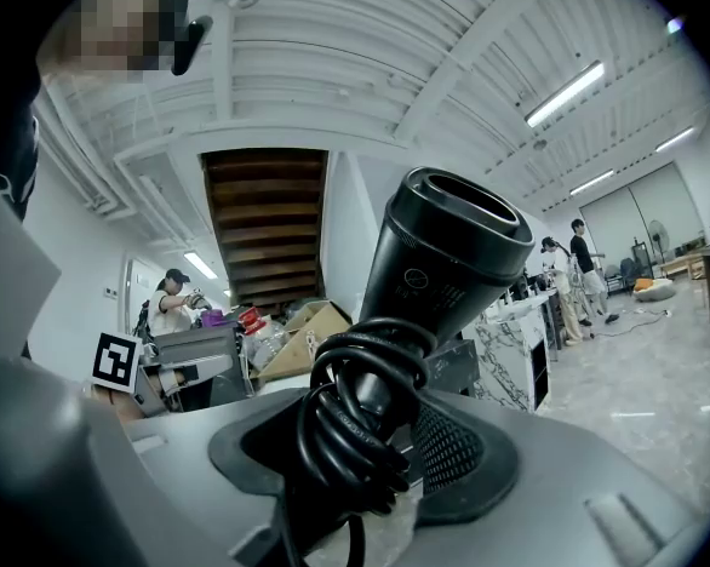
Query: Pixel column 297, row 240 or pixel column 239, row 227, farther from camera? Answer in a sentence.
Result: Of pixel column 297, row 240 and pixel column 239, row 227, the one farther from the camera is pixel column 297, row 240.
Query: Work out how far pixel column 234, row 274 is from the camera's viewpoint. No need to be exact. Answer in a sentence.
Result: Measured from the camera, pixel column 234, row 274 is 2.2 m away.
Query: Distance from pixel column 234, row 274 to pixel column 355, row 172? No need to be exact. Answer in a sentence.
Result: Pixel column 355, row 172 and pixel column 234, row 274 sit about 1.9 m from each other.
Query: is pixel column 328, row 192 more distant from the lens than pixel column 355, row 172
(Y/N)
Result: Y
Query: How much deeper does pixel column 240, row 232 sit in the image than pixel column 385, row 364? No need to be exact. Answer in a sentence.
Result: Taking pixel column 385, row 364 as the reference, pixel column 240, row 232 is farther away by 1.9 m.
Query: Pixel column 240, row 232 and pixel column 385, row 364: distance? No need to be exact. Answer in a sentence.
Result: Between pixel column 240, row 232 and pixel column 385, row 364, the distance is 2.4 m.
